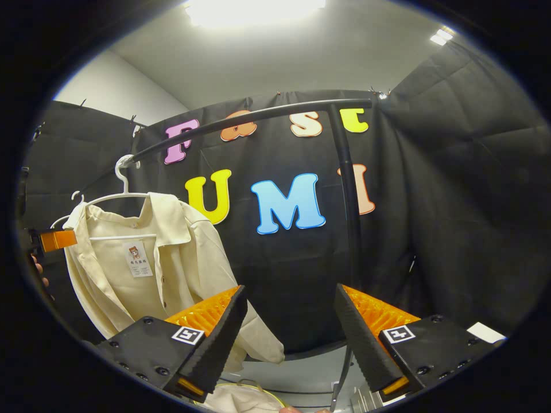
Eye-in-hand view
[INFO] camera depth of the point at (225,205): 0.898 m.
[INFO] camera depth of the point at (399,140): 0.725 m.
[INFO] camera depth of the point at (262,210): 0.877 m.
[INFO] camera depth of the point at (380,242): 0.797 m.
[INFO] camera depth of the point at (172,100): 1.976 m.
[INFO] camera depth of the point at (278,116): 0.224 m.
